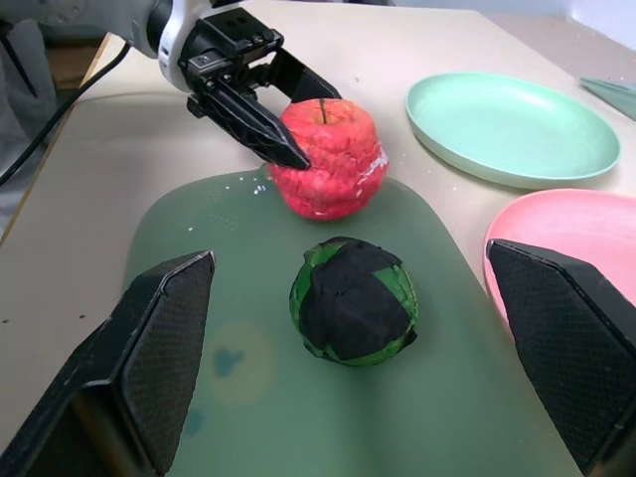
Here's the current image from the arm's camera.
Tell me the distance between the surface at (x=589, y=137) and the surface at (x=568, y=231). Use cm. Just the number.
16
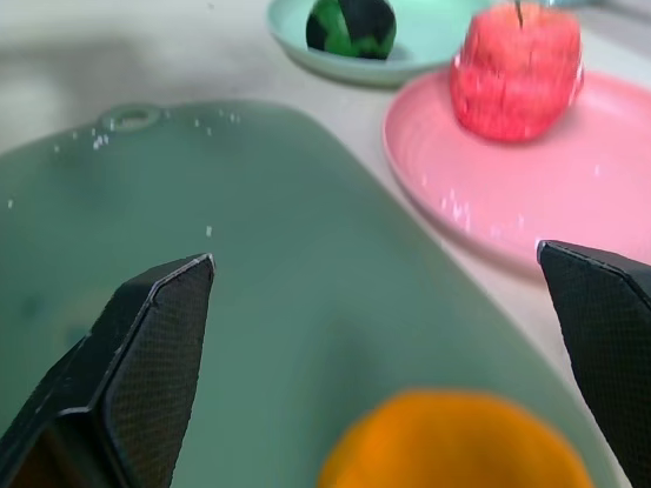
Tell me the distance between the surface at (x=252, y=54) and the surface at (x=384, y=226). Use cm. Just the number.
22
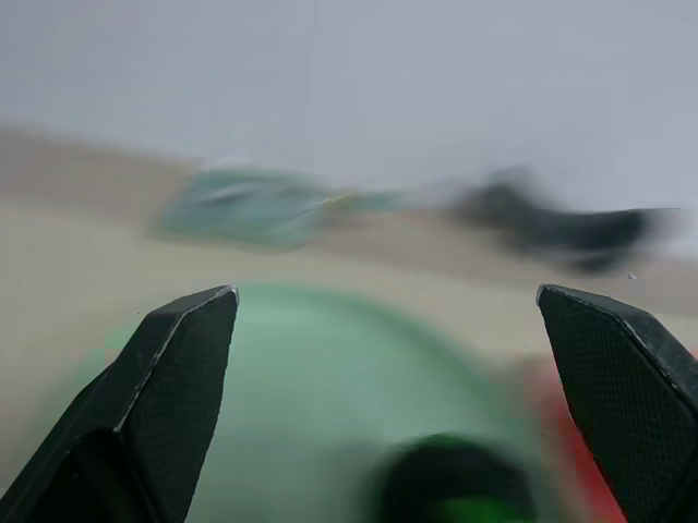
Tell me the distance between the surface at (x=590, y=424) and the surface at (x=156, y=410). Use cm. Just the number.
8
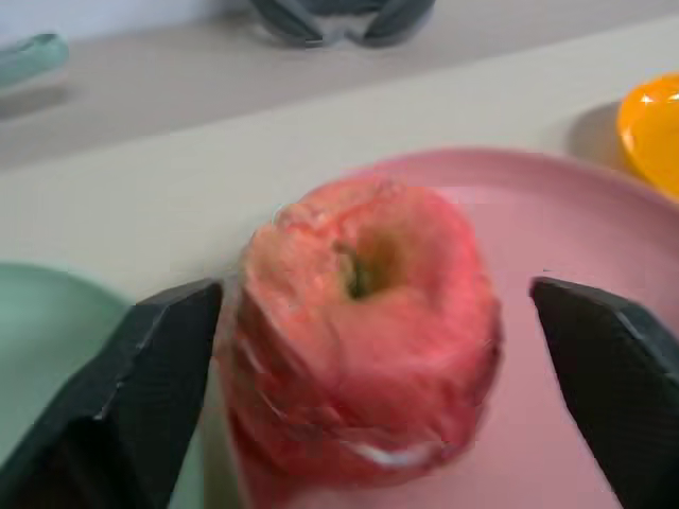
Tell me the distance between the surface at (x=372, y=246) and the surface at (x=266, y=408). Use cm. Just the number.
5
